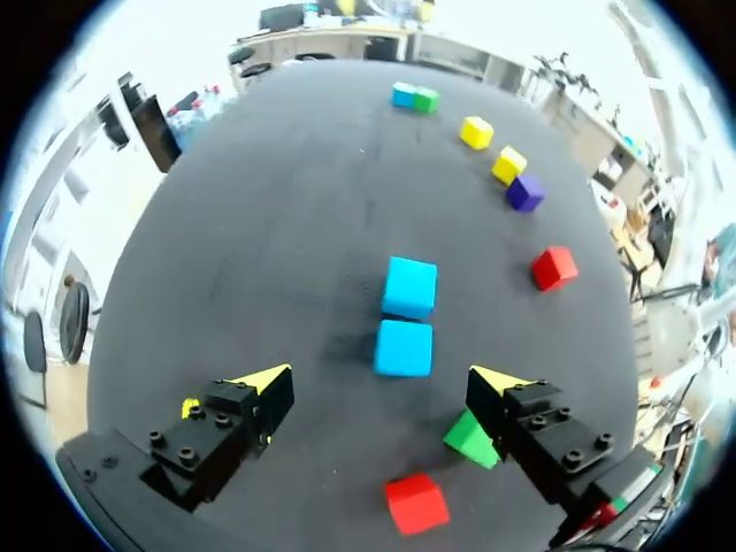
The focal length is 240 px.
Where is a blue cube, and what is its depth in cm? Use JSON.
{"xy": [405, 342], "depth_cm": 13.4}
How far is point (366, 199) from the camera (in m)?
0.214
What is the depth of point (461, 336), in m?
0.169
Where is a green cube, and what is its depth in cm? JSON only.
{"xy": [466, 437], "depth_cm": 11.5}
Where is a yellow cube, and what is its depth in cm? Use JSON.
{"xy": [510, 166], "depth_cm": 23.0}
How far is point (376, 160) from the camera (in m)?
0.240
